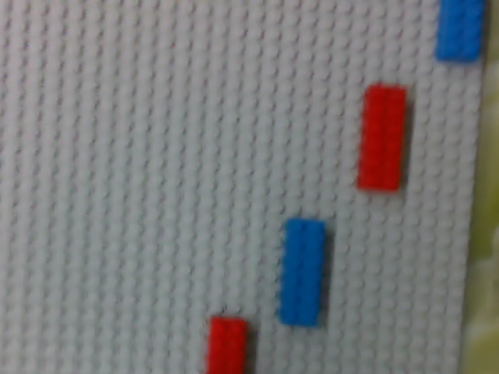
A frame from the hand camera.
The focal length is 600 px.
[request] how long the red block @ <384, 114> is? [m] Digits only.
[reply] 0.046
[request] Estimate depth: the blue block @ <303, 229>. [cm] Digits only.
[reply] 26.9
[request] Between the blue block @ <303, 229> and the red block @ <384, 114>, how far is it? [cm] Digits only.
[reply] 6.2
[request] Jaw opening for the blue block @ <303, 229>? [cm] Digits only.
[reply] 1.7
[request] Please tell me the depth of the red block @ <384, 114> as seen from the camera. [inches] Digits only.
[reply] 10.6
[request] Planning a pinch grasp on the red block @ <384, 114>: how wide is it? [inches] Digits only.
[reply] 0.7
